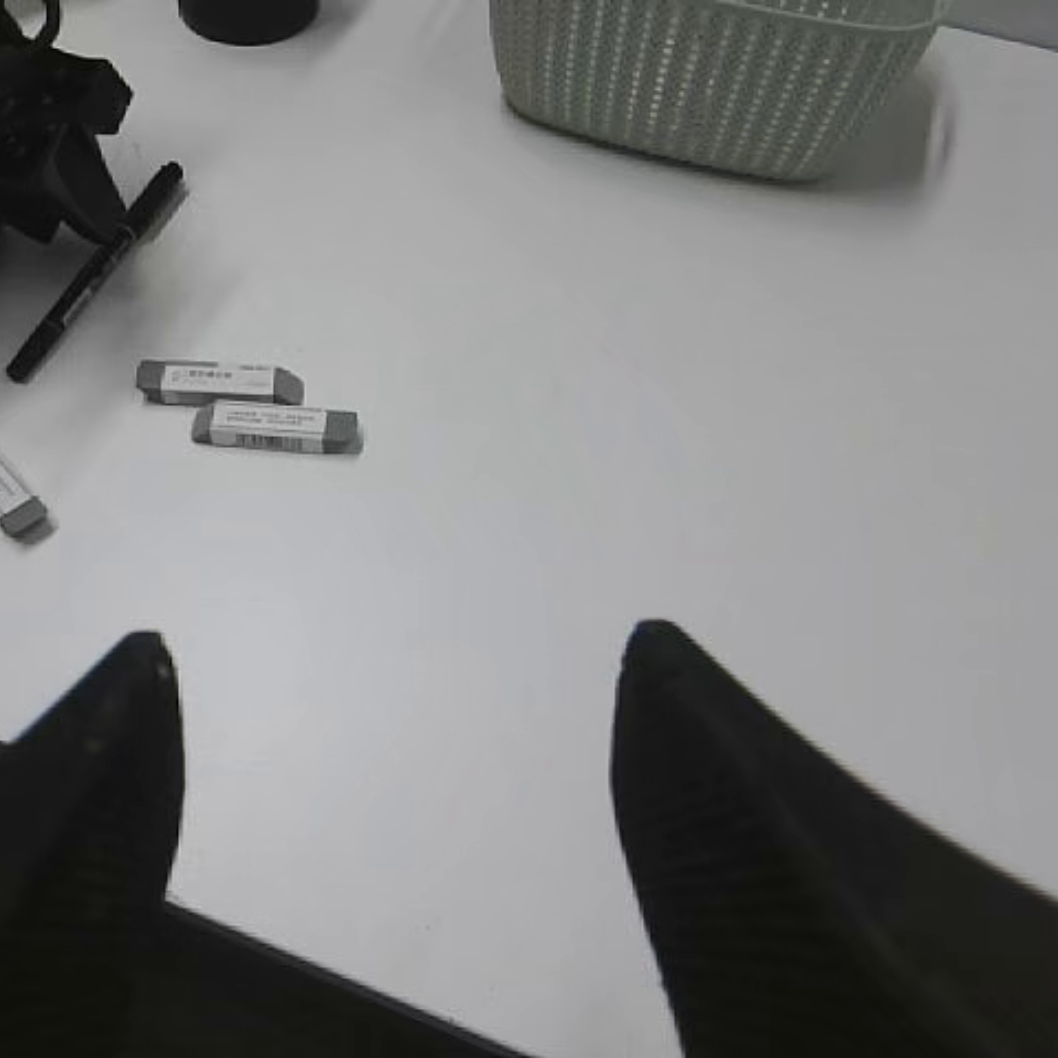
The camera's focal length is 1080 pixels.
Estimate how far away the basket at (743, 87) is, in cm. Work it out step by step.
True size ≈ 17.2 cm
Edges: (505, 90), (891, 90)
Size in the image = 891 − 505 = 386 px
Distance from the camera = focal length × true size ÷ size in the image = 1080 × 17.2 ÷ 386 = 48.1 cm
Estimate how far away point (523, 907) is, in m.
0.319
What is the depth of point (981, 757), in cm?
35.0
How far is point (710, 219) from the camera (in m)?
0.498
